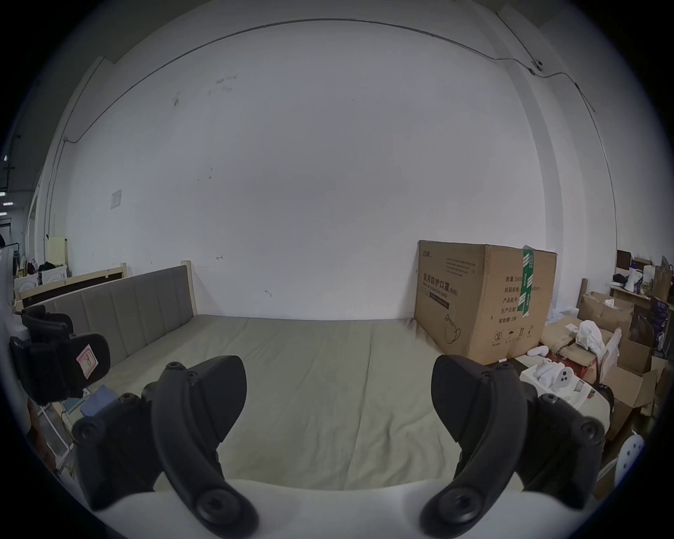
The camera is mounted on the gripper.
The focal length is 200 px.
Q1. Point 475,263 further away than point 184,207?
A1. no

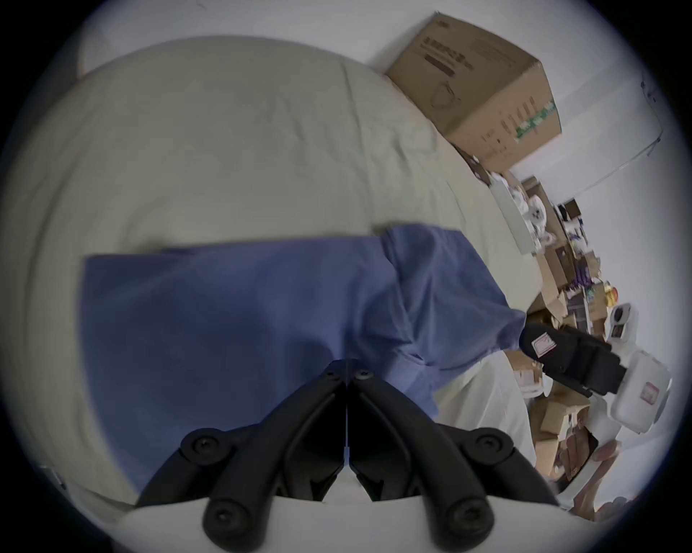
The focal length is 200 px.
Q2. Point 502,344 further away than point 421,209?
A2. no

